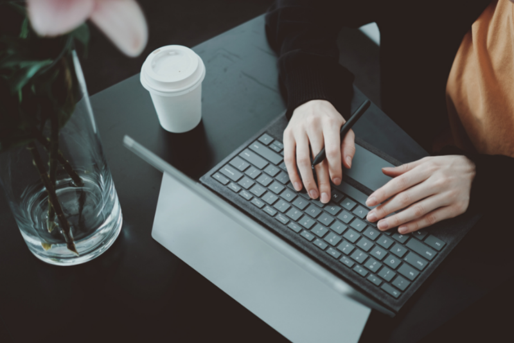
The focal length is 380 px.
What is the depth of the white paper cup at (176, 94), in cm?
58.3
